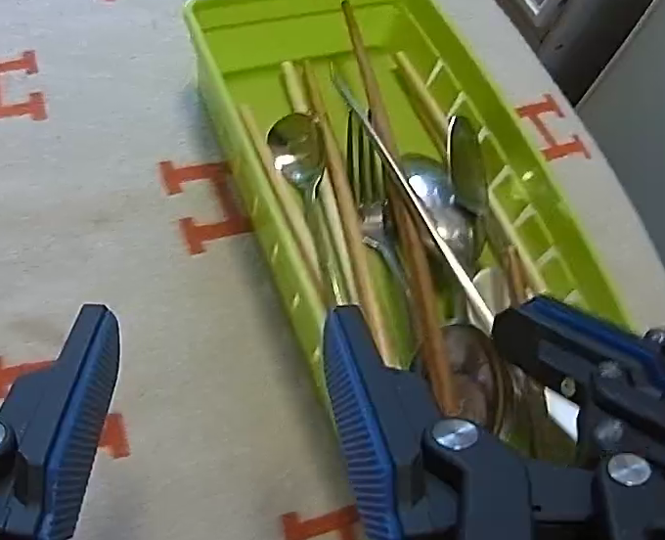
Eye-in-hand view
### does the camera sit more than 20 centimeters from point (456,135)
Write 1 for yes and 0 for no.
1

### Does point (410,463) lie farther from the camera than point (156,228)? Write 1 for yes and 0 for no.
0

### Give me the range from the camera to point (549,386).
15.9 centimeters

### depth of point (152,48)
26.7 centimeters

### Okay, point (206,209) versus point (289,259): which one's closer to the camera?
point (289,259)

### Next, the distance between point (206,209) and point (152,48).
9.3 centimeters

